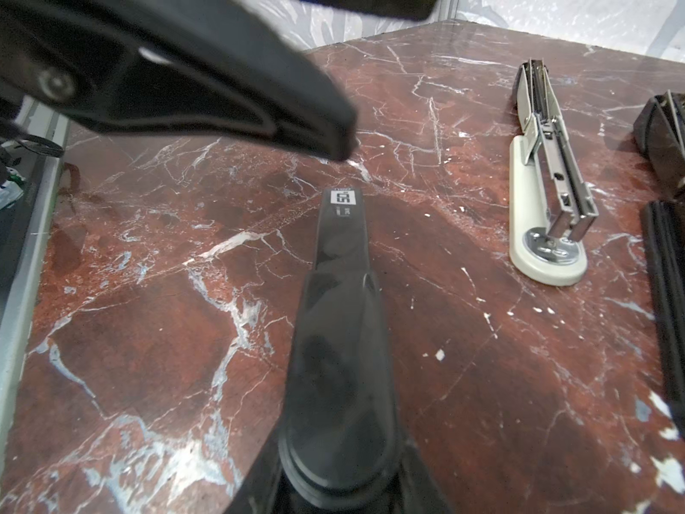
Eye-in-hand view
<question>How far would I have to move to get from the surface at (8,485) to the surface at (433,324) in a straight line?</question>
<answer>It comes to 0.186 meters.</answer>
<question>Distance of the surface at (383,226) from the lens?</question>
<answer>Maybe 0.199 meters.</answer>
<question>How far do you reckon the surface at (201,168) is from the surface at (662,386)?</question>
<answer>That's roughly 0.320 meters.</answer>
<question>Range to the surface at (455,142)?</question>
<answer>Looks like 0.272 meters.</answer>
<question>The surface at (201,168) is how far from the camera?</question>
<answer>The camera is 0.258 meters from the surface at (201,168).</answer>
